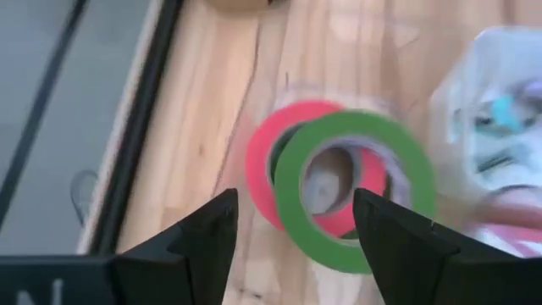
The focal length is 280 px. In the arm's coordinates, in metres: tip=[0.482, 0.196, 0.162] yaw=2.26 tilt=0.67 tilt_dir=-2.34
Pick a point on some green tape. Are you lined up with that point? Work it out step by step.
Green tape: pixel (330, 251)
Going straight down, the gripper lands at: (299, 221)
Offset right in the image ~ 0.020 m
Offset up in the image ~ -0.019 m
Image right, in the arm's axes = (cos(yaw), sin(yaw)) = (cos(2.26), sin(2.26)) = (-0.636, 0.772)
Image up, in the arm's axes = (-sin(yaw), cos(yaw)) = (-0.772, -0.636)
Move = offset right * image right + offset up * image up = 0.020 * (-0.636, 0.772) + (-0.019) * (-0.772, -0.636) = (0.002, 0.028) m
Goal = tip + move = (0.482, 0.196) + (0.002, 0.028) = (0.484, 0.224) m
Length of the move = sqrt(0.002**2 + 0.028**2) = 0.028 m
Lined up (within 0.02 m)? 0.028 >= 0.02, so no
